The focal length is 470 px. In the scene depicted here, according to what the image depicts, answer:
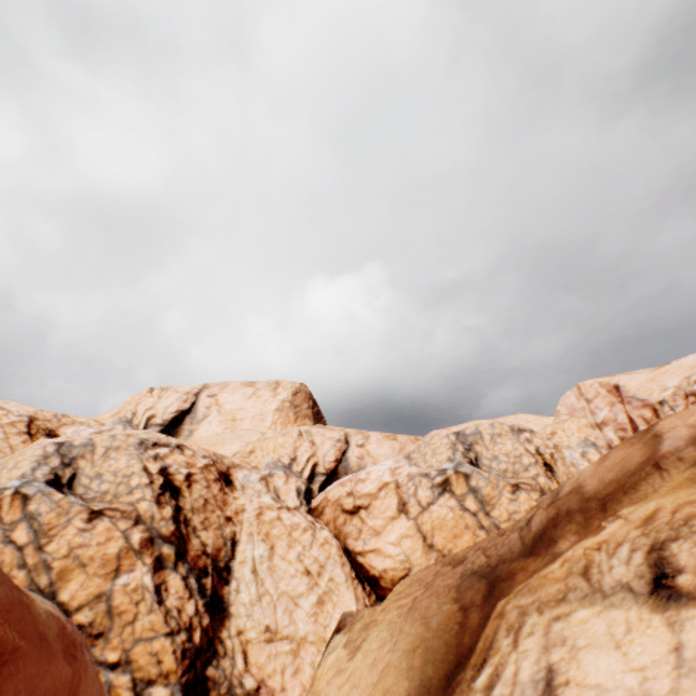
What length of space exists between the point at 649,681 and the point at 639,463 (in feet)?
14.9

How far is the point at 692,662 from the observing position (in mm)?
3180

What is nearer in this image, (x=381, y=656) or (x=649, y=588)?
(x=649, y=588)

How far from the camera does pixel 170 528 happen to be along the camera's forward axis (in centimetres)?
2555

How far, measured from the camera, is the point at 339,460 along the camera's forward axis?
130 ft

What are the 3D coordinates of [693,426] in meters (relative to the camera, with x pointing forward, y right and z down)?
(7.26, 5.46, 1.28)

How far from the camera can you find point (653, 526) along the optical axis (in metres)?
6.14

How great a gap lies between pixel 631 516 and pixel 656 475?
2.65 ft

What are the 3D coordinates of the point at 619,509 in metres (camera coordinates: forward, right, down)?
(6.80, 4.09, 2.46)

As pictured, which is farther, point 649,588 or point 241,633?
point 241,633

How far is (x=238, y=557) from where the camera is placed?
1119 inches

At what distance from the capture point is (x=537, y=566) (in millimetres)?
6837

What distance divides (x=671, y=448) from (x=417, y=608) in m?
4.62

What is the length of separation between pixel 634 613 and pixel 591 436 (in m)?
50.7

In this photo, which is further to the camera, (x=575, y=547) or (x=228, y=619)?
(x=228, y=619)

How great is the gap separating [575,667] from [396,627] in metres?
2.95

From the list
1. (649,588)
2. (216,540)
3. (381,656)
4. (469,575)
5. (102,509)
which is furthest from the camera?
(216,540)

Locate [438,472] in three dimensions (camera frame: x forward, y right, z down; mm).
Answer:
(35962, 7051, 9937)

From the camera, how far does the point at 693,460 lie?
22.1 feet

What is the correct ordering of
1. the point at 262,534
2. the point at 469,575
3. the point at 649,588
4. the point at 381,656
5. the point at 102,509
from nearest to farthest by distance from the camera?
the point at 649,588 → the point at 381,656 → the point at 469,575 → the point at 102,509 → the point at 262,534

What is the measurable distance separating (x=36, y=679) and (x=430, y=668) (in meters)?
4.54

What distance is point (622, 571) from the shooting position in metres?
5.67

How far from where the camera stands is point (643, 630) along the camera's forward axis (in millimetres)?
3967
